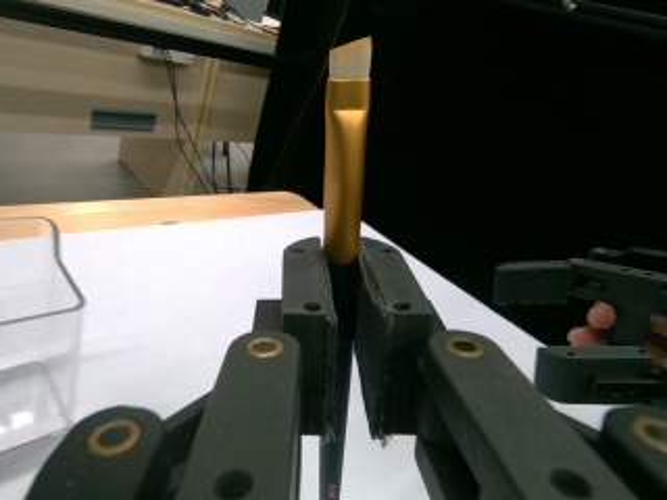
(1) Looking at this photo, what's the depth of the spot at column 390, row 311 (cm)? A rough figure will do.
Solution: Approximately 8 cm.
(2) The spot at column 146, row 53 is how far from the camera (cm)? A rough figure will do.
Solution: Approximately 132 cm.
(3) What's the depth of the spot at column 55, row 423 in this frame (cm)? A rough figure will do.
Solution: Approximately 23 cm.
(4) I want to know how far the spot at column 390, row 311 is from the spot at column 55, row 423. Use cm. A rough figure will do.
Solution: Approximately 23 cm.
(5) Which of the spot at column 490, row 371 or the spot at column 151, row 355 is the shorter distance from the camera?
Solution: The spot at column 490, row 371.
